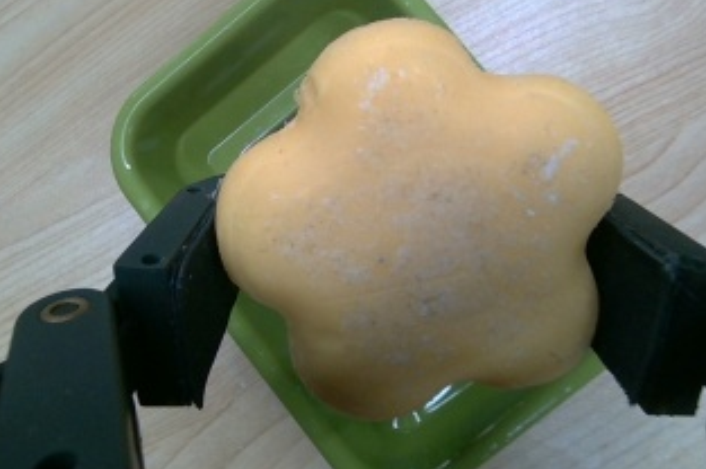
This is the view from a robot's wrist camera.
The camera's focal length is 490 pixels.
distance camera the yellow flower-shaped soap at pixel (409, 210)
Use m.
0.069 m.

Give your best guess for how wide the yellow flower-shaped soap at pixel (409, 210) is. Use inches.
2.4 in.

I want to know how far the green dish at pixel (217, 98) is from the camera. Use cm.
14.3 cm.

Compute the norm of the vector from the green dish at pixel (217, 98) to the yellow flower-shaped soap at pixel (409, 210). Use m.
0.092 m.

